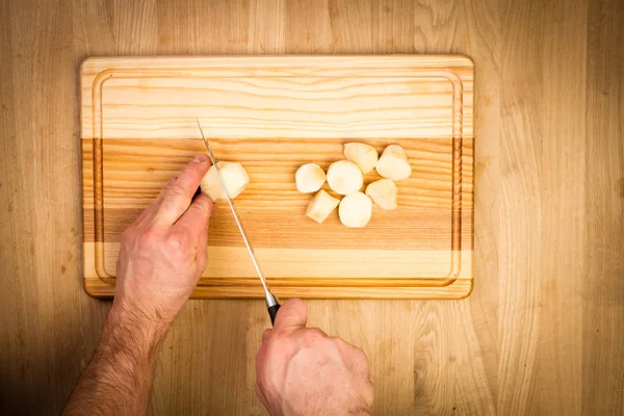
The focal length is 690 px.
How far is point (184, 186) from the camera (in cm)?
77.7
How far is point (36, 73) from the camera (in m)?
0.830
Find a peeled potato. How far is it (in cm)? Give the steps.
Location: (230, 181)
Edge pixels: (202, 189), (247, 173)
Size in the image = √((247 − 202)² + (189 − 173)²) = 48 px
Physical size ≈ 5.3 cm
Distance = focal length × physical size ÷ size in the image = 690 × 5.3 ÷ 48 = 76.2 cm
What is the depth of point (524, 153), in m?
0.825
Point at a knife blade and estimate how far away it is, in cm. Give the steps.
Location: (268, 293)
Edge pixels: (196, 119), (275, 320)
Size in the image = √((275 − 196)² + (320 − 119)²) = 216 px
Physical size ≈ 22.9 cm
Distance = focal length × physical size ÷ size in the image = 690 × 22.9 ÷ 216 = 73.2 cm
